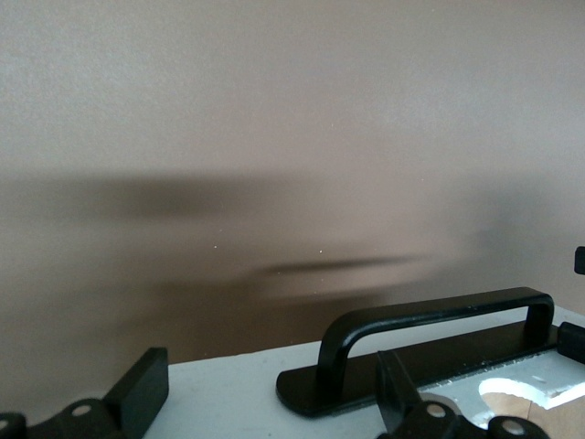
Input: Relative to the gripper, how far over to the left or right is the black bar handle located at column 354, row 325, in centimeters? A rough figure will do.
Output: right by 4
